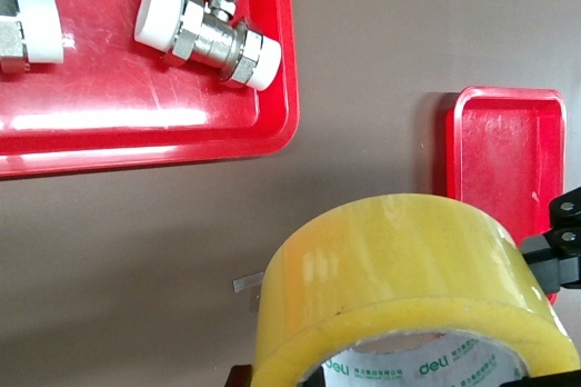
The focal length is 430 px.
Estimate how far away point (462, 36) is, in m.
0.543
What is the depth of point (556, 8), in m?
0.665
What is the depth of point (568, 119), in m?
0.727
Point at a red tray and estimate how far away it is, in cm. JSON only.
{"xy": [112, 108], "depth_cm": 31.5}
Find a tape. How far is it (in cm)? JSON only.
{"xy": [406, 294], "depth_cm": 12.2}
